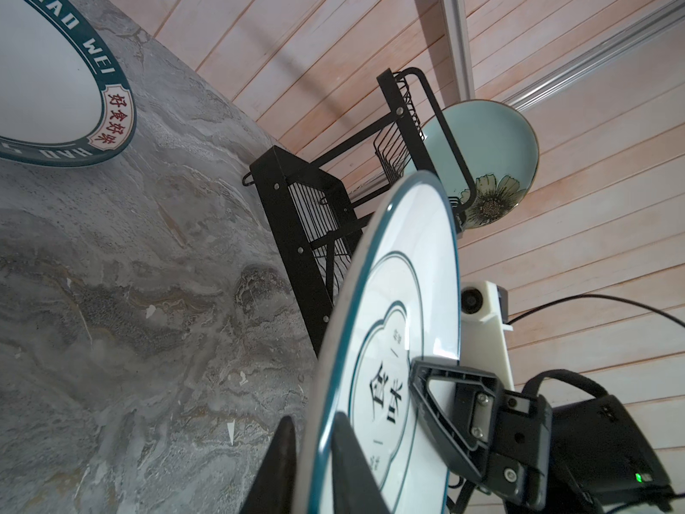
How far would the fingers have to move in a straight line to touch the white plate near (395, 316)? Answer in a sentence.
That's about 77 millimeters.
How far would the fingers have to move in a straight line to touch the lettered plate near (21, 90)? Answer in a sentence.
That's about 330 millimeters.
